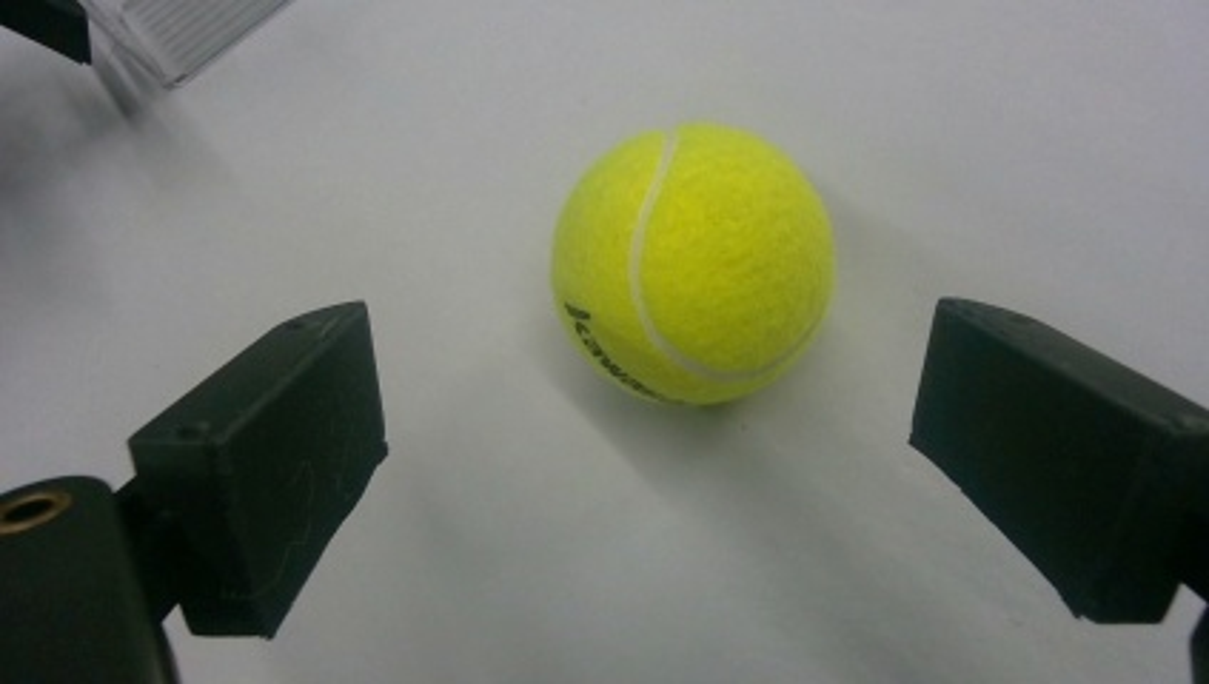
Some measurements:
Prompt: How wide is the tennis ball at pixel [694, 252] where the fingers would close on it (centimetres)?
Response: 6.1 centimetres wide.

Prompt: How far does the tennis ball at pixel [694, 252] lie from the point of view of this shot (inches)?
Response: Roughly 4.7 inches.

